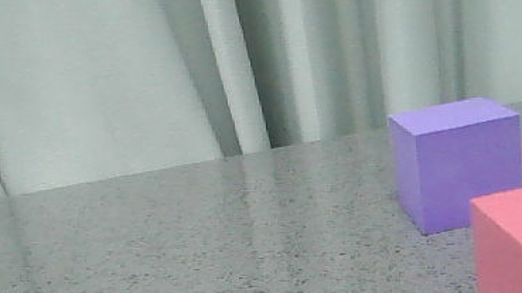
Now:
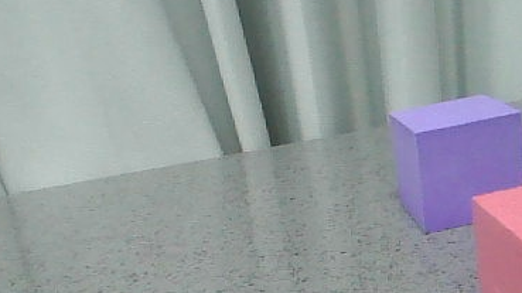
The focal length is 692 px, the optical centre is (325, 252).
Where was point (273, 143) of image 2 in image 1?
[273, 145]
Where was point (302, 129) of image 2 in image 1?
[301, 131]
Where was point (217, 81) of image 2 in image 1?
[217, 83]
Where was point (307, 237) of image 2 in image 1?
[307, 238]
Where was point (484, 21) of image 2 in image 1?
[483, 24]
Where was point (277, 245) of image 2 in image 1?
[277, 247]
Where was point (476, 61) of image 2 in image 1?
[475, 63]
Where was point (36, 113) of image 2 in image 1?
[36, 115]
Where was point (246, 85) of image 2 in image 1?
[246, 87]
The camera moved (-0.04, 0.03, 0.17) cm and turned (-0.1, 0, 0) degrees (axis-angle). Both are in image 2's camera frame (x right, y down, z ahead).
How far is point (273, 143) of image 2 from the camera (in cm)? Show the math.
Same point in image 1: (273, 145)
Lens distortion: small
With the camera's turn undone = (273, 145) rotated by (0.1, 0, 0) degrees = (273, 144)
Shift in y = 144 - 143 = 1 px, too small to triangulate
Estimated depth ≈ 66.8 cm
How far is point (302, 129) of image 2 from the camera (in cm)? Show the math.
Same point in image 1: (301, 131)
Lens distortion: small
With the camera's turn undone = (301, 131) rotated by (0.1, 0, 0) degrees = (301, 130)
Shift in x = 301 - 302 = -1 px, too small to triangulate
Estimated depth ≈ 65.8 cm
